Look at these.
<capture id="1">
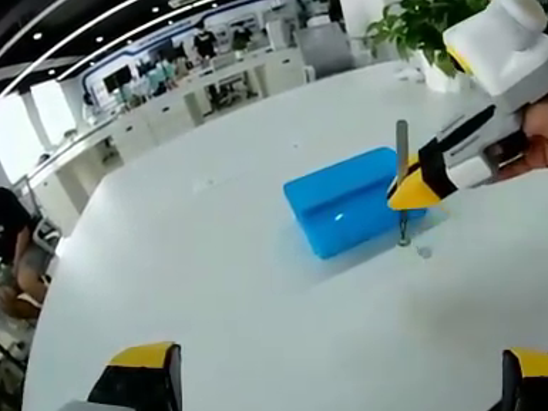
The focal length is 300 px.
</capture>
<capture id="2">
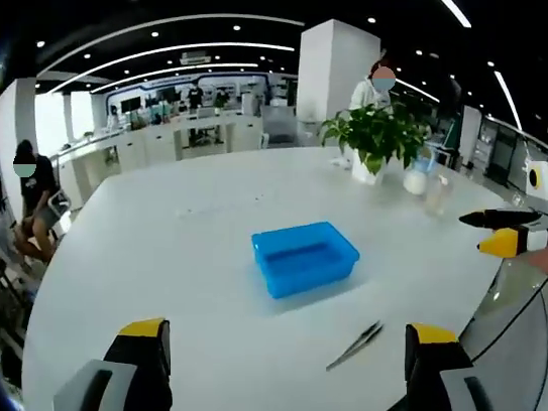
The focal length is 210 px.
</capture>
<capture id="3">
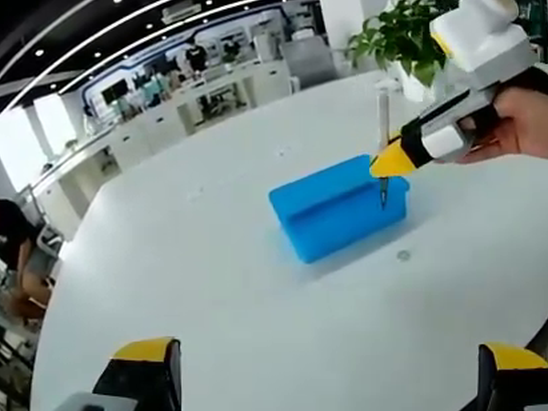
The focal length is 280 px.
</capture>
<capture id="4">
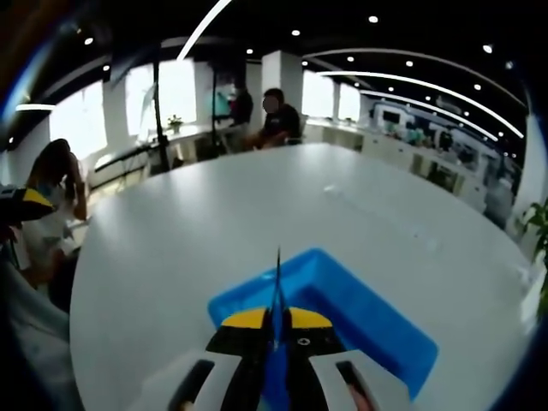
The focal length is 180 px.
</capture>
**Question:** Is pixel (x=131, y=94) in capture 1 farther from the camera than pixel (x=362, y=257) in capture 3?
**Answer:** yes

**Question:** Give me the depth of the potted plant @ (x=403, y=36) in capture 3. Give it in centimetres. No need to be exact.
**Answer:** approx. 57 centimetres

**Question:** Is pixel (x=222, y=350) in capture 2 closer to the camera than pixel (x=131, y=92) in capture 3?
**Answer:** yes

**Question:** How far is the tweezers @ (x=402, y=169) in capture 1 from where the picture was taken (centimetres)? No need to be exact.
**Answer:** approx. 24 centimetres

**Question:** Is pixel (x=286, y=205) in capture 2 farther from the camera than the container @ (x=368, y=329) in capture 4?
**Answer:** yes

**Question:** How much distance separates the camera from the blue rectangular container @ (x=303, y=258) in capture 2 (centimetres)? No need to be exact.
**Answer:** approx. 42 centimetres

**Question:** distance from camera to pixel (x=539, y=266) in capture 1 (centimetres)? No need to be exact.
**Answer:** approx. 22 centimetres

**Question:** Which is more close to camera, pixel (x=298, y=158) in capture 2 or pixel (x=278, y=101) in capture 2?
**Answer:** pixel (x=298, y=158) in capture 2

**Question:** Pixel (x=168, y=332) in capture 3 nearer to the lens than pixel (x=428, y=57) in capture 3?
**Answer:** yes

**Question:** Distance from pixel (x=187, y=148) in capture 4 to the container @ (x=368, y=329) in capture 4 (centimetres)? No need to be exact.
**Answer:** approx. 288 centimetres

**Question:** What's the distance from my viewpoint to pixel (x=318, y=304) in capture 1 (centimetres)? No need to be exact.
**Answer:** approx. 31 centimetres

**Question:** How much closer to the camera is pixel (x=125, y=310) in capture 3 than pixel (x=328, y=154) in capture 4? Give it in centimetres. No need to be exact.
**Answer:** 37 centimetres

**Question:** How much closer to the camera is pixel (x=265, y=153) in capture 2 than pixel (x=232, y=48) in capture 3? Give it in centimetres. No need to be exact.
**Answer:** 341 centimetres

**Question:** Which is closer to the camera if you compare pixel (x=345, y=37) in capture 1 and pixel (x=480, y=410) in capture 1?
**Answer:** pixel (x=480, y=410) in capture 1

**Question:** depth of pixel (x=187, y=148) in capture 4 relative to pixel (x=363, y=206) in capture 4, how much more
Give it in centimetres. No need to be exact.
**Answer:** approx. 198 centimetres

